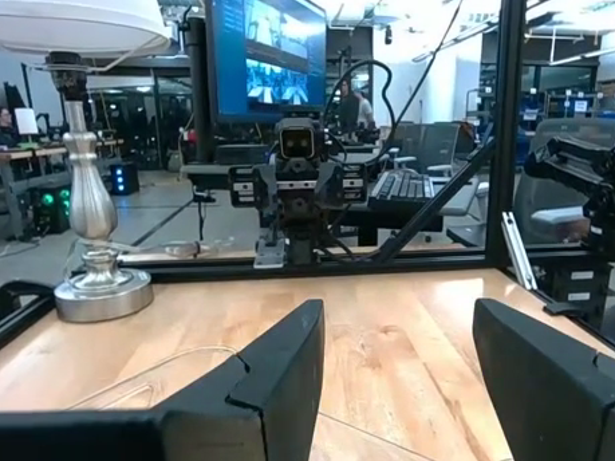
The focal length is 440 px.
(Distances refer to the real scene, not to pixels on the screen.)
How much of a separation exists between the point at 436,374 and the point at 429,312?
6.30 inches

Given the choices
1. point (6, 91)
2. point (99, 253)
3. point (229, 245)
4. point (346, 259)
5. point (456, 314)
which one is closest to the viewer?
point (456, 314)

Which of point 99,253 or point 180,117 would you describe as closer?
point 99,253

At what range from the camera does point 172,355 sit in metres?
0.520

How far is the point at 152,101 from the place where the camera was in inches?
218.49

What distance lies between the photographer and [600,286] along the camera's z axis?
2.544ft

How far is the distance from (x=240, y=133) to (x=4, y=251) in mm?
3680

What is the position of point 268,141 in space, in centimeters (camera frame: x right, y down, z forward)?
(-11.1, -26.3, 131.3)

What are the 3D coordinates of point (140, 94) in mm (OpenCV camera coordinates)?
(-2007, -1647, 5540)

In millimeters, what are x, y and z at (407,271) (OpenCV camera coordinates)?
(182, 74, 769)

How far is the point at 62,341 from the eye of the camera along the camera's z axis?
0.568 meters

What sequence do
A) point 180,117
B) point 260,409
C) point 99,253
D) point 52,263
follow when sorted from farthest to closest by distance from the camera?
point 180,117 > point 52,263 > point 99,253 > point 260,409

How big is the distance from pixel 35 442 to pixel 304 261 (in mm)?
737

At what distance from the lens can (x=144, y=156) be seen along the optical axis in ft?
18.910

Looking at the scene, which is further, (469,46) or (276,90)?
(469,46)

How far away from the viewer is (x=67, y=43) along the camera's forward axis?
55.8cm

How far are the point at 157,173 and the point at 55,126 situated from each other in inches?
49.13

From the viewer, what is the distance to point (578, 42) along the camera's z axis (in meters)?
4.789

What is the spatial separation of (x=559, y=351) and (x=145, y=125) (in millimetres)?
6072

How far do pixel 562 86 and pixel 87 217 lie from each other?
5.659 metres

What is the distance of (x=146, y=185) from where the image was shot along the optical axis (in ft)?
20.077

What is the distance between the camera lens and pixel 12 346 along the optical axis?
55.8 cm
